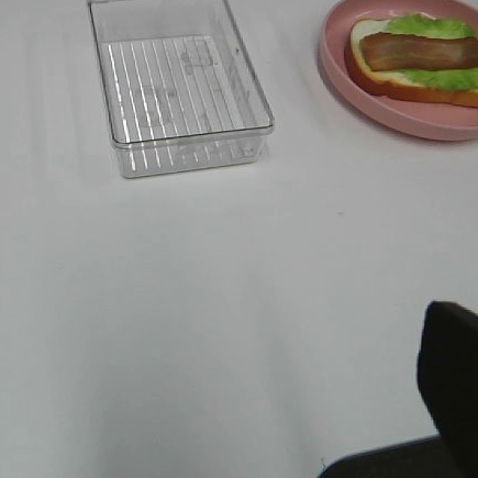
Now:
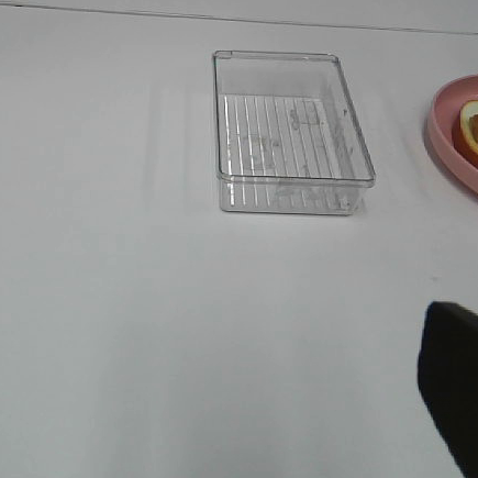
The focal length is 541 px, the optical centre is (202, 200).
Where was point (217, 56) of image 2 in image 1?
[92, 2]
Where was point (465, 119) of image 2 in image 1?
[355, 42]
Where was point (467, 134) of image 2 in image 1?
[359, 58]
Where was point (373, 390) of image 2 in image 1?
[295, 340]
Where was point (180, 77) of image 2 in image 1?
[55, 27]
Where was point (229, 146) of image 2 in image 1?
[121, 104]
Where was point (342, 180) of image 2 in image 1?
[243, 130]
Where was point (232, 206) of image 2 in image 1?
[134, 171]
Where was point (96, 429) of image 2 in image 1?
[24, 442]
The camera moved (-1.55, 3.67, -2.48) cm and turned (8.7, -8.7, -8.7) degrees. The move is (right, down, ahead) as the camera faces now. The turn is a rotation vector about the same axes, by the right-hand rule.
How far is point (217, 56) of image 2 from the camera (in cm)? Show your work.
In image 1: (92, 2)
Lens distortion: small
Without the rotation = (92, 2) rotated by (-8.7, 8.7, 8.7) degrees = (202, 86)
Shift in y = 86 - 56 = 30 px
Pixels from centre = 86 - 200 = -114 px
Depth = (focal length · move down - pixels from centre · move ahead) / shift = (541 · 3.67 - (-114) · (-2.48)) / 30 = (1985.47 - 282.72) / 30 = 1702.75 / 30 = 56.8 cm
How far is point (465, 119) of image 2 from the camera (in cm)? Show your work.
In image 1: (355, 42)
Lens distortion: small
Without the rotation = (355, 42) rotated by (-8.7, 8.7, 8.7) degrees = (459, 153)
Shift in y = 153 - 119 = 34 px
Pixels from centre = 153 - 200 = -47 px
Depth = (focal length · move down - pixels from centre · move ahead) / shift = (541 · 3.67 - (-47) · (-2.48)) / 34 = (1985.47 - 116.56) / 34 = 1868.91 / 34 = 55.0 cm
